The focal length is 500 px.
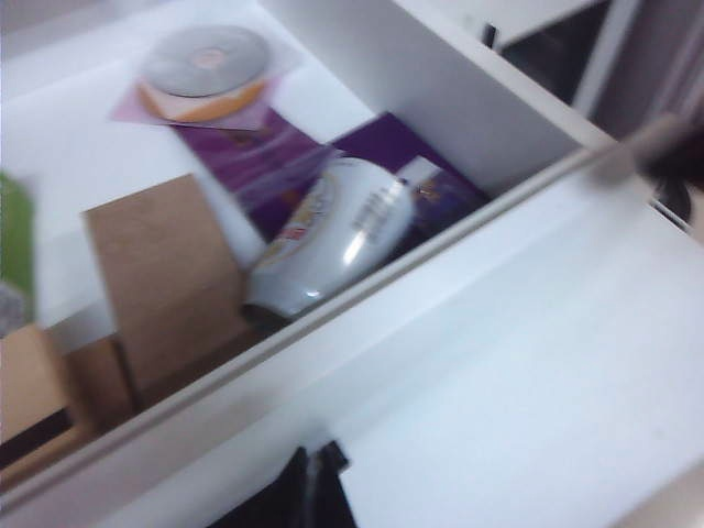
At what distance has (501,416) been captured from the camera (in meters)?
0.298

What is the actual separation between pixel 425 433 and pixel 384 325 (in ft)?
0.406

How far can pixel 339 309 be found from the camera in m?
0.206

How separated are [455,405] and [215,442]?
0.168 metres

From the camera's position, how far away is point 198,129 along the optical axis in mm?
428

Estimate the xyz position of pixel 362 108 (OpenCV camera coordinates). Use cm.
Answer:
(0.1, -14.1, 44.9)

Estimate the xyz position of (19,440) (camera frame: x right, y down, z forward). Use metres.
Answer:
(-0.160, 0.082, 0.234)

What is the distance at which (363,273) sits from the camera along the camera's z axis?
278mm

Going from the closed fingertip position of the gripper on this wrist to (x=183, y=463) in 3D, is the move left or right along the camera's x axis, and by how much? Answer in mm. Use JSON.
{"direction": "left", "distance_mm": 51}

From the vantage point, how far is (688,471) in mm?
281

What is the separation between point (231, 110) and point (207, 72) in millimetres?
61

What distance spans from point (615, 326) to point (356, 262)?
7.25 inches

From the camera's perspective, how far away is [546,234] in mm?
221

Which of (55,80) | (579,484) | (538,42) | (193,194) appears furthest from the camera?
(538,42)

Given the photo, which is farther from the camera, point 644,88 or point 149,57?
point 644,88

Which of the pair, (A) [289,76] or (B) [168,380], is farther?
(A) [289,76]

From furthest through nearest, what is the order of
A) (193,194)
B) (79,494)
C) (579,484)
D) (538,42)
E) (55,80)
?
1. (538,42)
2. (55,80)
3. (193,194)
4. (579,484)
5. (79,494)

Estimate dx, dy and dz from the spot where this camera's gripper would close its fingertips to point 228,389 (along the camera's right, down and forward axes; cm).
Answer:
(-4.0, 0.8, 8.9)

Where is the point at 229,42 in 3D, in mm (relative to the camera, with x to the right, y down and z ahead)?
(-131, -221, 496)

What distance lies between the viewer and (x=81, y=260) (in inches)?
14.35

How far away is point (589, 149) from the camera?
0.894 ft

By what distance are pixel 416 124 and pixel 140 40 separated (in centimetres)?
29.9

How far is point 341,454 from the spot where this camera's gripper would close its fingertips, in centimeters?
17.0

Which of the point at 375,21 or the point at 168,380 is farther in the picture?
the point at 375,21

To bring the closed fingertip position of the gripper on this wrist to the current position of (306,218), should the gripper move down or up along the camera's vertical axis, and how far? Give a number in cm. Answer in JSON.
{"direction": "up", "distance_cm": 6.5}

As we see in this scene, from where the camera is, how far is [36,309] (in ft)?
1.121

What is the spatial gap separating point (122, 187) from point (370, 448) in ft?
0.925
